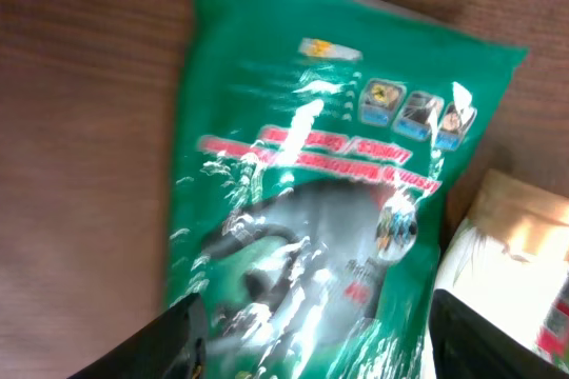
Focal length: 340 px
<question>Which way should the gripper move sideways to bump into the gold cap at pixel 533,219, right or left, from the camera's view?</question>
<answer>right</answer>
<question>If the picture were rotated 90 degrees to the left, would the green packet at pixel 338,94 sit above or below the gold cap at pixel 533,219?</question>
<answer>below</answer>
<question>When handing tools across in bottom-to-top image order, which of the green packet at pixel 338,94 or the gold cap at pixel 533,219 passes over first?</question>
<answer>the gold cap</answer>
